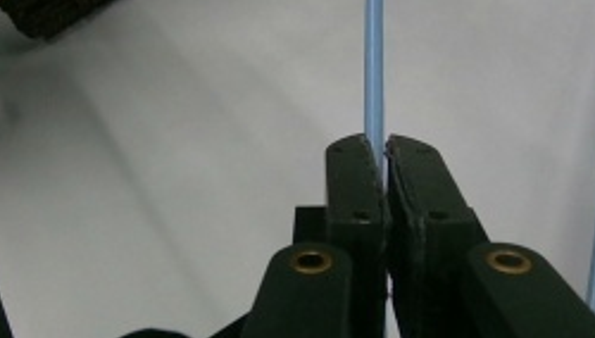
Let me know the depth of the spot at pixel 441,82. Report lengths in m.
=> The camera is 0.202 meters from the spot at pixel 441,82.
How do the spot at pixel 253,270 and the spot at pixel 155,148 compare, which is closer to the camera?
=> The spot at pixel 253,270, by the look of it.
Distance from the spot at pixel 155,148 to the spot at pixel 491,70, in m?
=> roughly 0.142 meters
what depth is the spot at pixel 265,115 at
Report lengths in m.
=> It's 0.218 meters away.
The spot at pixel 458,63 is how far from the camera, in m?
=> 0.204 meters from the camera.
